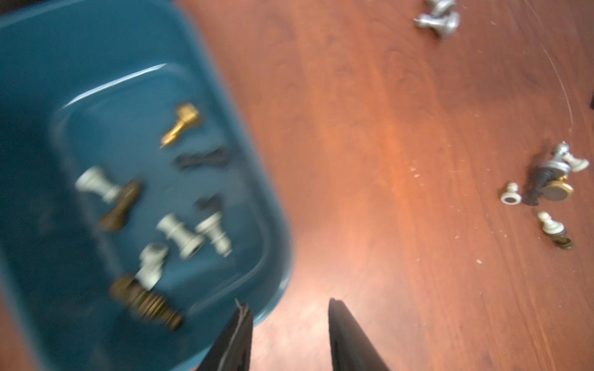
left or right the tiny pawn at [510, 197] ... right
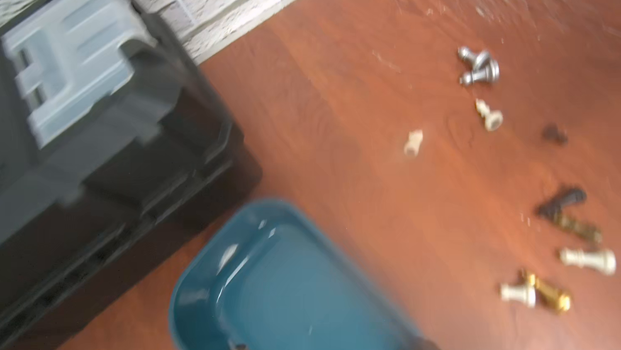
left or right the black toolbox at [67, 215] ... left
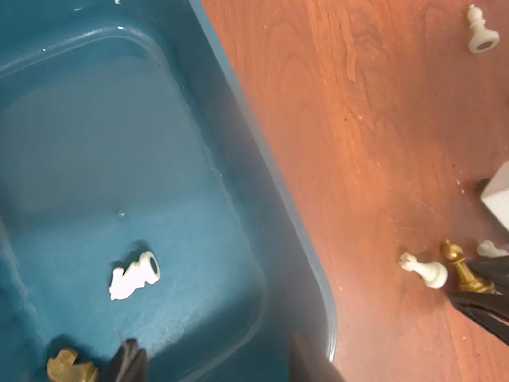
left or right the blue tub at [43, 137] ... left
